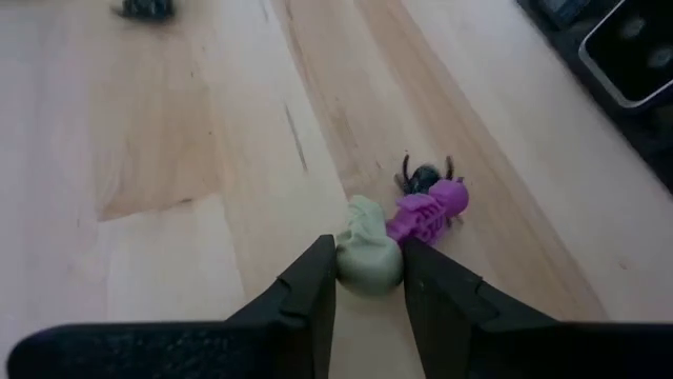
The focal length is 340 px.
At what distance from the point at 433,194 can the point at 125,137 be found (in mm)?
123

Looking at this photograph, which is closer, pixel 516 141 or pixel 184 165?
pixel 184 165

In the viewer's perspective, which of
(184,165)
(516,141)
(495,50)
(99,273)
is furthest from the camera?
(495,50)

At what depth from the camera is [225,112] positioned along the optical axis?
0.481 feet

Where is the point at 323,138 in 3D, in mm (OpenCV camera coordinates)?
(-7, -23, 146)

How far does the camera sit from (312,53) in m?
0.167

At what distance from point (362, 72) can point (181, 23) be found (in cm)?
9.2

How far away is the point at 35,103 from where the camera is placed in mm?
138

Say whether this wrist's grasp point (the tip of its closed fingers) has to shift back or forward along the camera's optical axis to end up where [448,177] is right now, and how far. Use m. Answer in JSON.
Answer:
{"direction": "forward", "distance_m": 0.033}

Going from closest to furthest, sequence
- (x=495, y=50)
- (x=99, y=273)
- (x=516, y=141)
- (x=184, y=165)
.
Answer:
1. (x=99, y=273)
2. (x=184, y=165)
3. (x=516, y=141)
4. (x=495, y=50)

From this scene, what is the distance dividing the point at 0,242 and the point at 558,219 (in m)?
0.208

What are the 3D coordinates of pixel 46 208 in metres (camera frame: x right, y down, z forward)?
(-0.105, 0.006, 0.121)

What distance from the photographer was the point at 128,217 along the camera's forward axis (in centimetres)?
12.3

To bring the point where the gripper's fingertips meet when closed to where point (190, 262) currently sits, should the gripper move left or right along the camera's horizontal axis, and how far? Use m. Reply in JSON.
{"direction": "left", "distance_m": 0.062}

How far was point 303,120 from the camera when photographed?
14.9 centimetres

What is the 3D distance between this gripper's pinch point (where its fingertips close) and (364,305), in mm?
22

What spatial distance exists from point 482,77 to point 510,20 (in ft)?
0.174

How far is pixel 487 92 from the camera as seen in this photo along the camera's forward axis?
168mm

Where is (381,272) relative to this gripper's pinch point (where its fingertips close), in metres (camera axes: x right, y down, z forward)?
(0.002, 0.004, -0.011)

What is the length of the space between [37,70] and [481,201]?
0.198 metres

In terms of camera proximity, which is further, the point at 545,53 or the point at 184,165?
the point at 545,53

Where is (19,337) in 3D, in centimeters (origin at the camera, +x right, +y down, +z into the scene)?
(-9.8, 4.4, 10.3)

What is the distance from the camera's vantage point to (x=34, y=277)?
0.364 ft

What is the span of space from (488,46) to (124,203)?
0.620ft

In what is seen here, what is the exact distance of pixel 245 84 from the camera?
0.506 ft

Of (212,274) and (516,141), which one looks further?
(516,141)

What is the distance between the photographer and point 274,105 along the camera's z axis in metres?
0.151
